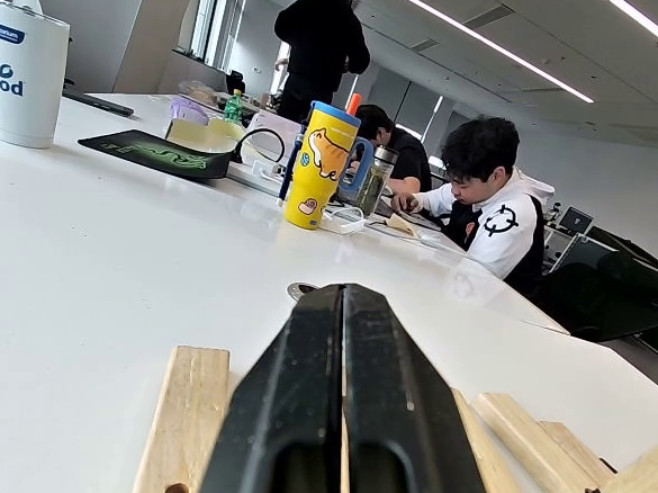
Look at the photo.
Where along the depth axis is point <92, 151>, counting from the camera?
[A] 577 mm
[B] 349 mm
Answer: A
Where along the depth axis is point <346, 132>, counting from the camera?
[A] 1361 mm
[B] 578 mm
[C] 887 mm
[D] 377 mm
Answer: B
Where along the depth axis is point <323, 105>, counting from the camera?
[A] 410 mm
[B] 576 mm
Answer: B
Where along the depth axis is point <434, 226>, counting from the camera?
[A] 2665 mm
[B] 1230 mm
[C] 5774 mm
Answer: B
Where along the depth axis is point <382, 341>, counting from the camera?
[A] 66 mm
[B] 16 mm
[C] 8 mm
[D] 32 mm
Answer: A
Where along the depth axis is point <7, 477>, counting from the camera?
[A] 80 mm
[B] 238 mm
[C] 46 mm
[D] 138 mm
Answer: D
